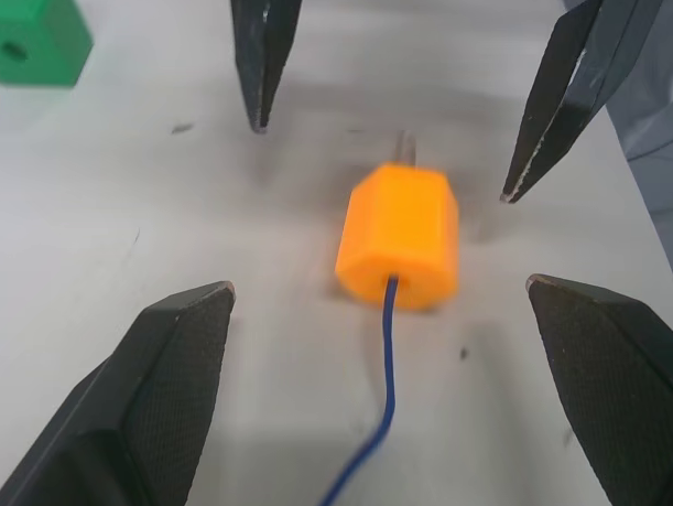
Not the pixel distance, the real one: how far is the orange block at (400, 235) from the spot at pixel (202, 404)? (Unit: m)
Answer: 0.055 metres.
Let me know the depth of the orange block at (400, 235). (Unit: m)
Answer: 0.100 metres.
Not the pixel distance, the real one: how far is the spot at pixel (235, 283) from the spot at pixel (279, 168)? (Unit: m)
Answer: 0.043 metres.
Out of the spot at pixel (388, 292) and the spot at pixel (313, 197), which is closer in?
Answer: The spot at pixel (388, 292).
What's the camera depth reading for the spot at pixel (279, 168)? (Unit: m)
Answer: 0.143 metres.
